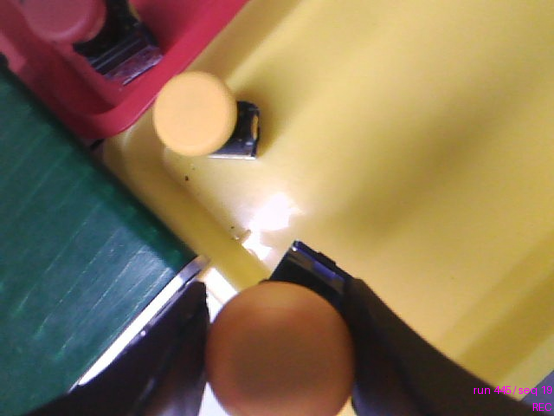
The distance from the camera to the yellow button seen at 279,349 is 9 centimetres.
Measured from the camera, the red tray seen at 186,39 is 24 centimetres away.
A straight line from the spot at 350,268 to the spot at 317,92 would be 11 centimetres long.
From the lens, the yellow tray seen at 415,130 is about 25 centimetres away.
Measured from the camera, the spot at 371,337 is 9 centimetres away.
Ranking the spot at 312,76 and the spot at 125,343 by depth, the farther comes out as the spot at 312,76.
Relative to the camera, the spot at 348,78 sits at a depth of 26 centimetres.
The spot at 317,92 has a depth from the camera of 26 centimetres.
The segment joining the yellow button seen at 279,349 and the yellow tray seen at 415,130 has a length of 20 centimetres.
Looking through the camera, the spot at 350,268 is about 26 centimetres away.
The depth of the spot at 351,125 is 26 centimetres.
